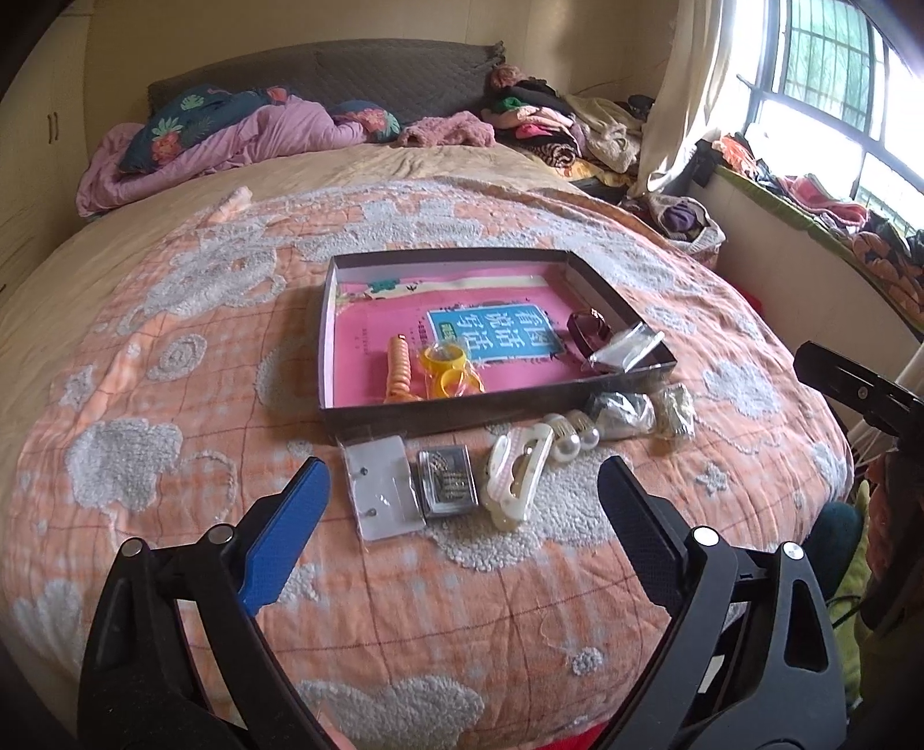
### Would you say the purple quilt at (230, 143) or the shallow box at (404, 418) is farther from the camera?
The purple quilt is the farther one.

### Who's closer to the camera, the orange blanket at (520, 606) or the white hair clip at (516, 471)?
The orange blanket is closer.

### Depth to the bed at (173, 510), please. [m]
Roughly 0.174 m.

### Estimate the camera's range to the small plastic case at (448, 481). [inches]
About 8.3 in from the camera.

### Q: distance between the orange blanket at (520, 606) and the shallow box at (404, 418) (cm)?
roughly 14.2 cm

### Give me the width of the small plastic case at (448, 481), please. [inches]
Somewhere near 1.4 in.

